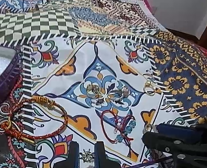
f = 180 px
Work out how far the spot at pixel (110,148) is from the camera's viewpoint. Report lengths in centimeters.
16.7 cm, roughly.

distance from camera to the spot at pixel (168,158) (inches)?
Depth: 6.9 in.

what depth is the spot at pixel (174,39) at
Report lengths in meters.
It's about 0.338 m away.

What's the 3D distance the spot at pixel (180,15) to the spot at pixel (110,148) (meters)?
~2.162 m

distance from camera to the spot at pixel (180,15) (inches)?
Looks like 74.0 in.

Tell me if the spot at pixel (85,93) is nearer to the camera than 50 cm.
yes

